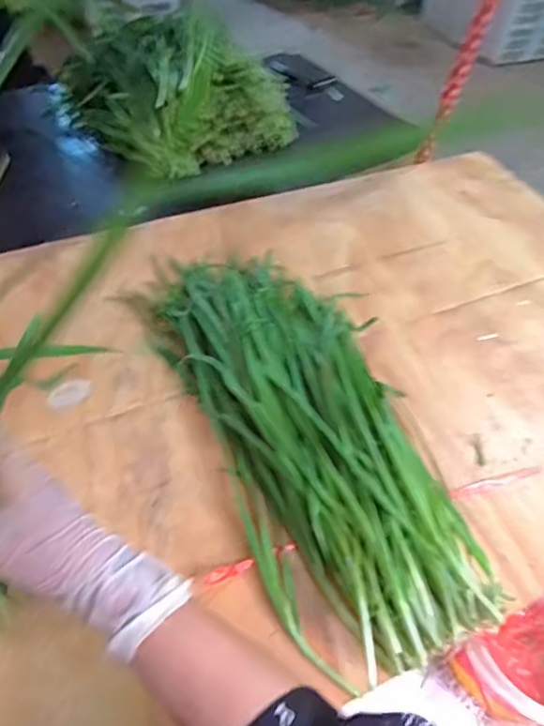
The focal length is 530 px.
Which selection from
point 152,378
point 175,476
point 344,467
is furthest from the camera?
point 152,378

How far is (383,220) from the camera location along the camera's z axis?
76.9 cm

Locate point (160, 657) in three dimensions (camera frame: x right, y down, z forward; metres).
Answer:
(-0.058, 0.153, 0.276)

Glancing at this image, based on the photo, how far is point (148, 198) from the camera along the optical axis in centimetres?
85.4

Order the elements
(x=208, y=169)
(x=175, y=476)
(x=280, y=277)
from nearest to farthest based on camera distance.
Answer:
(x=175, y=476) < (x=280, y=277) < (x=208, y=169)

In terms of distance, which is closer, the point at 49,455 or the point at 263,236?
the point at 49,455

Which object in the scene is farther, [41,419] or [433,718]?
[433,718]

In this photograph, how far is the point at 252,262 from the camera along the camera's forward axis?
0.69m

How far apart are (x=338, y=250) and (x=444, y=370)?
0.23 meters

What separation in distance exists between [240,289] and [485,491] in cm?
33.8

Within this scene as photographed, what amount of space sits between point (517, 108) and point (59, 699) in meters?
2.86

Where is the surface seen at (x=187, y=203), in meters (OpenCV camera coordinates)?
(-0.142, -0.268, 0.891)

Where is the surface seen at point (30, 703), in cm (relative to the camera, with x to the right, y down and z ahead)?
(-17.1, 24.1, 37.6)

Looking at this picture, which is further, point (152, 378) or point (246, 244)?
point (246, 244)

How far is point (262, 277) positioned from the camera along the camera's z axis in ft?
2.15

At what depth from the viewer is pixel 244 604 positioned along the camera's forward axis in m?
0.42

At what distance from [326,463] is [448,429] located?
160mm

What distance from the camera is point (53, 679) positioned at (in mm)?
383

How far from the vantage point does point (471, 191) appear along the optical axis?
81.5cm

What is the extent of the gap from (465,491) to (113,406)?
352 millimetres

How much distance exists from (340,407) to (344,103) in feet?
2.85

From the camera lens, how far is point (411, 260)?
28.23 inches

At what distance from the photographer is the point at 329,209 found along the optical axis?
2.554 feet
